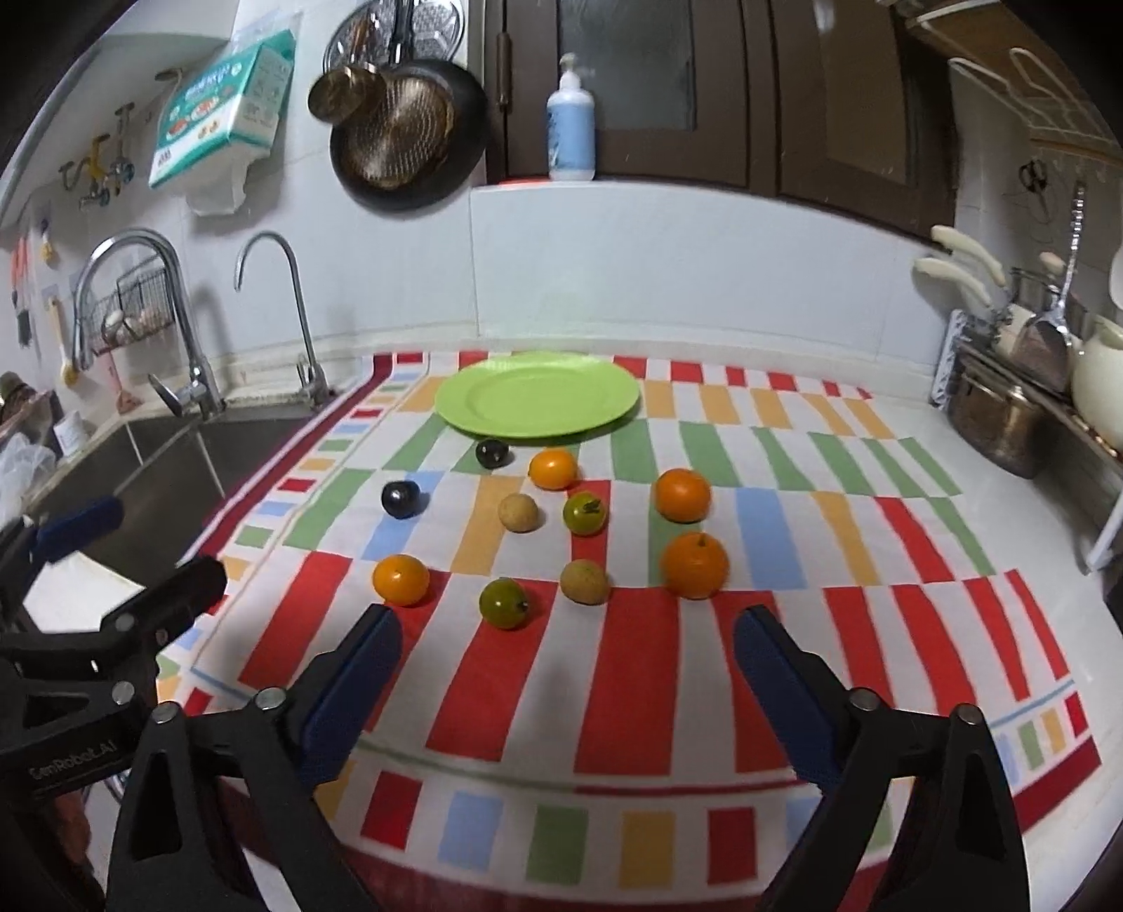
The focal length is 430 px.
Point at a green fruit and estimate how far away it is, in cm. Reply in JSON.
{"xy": [504, 606], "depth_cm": 22.1}
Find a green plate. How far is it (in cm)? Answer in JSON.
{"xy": [532, 393], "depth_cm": 47.9}
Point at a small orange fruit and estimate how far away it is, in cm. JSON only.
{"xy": [695, 562], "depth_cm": 23.2}
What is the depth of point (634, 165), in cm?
46.5
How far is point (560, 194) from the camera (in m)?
0.45
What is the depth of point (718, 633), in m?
0.22
